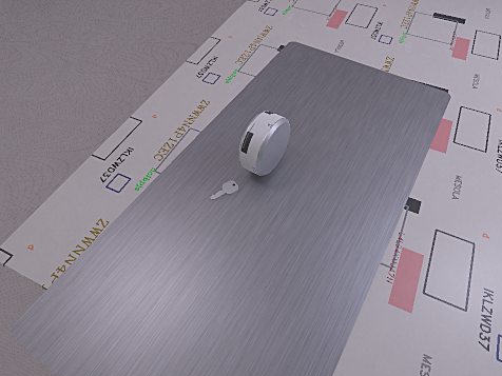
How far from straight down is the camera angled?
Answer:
35°
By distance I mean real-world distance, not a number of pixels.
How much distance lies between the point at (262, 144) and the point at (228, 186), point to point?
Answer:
9 cm
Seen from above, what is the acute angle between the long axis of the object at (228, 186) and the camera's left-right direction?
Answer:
33°
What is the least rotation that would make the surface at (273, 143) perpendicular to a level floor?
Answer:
1°
